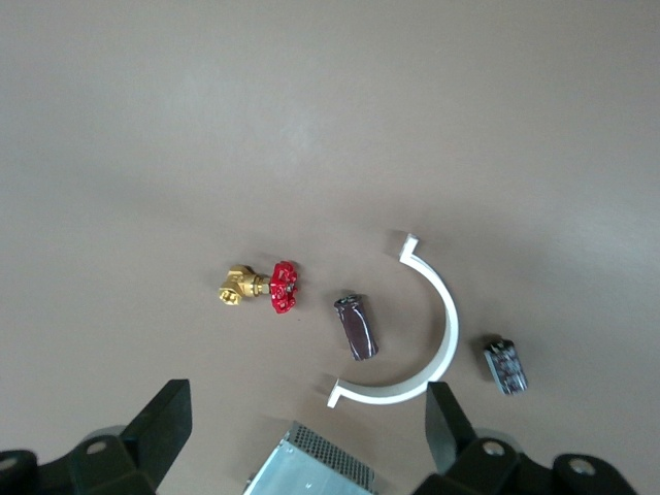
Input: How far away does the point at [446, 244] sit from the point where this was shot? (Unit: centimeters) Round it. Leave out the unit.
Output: 40
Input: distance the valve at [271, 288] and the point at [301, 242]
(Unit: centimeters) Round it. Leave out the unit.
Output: 6
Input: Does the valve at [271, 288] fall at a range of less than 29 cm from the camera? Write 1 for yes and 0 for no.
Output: 0
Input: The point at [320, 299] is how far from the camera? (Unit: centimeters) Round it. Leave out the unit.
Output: 43
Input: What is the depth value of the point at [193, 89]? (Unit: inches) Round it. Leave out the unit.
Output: 16
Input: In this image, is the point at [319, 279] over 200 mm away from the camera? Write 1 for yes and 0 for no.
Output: 1
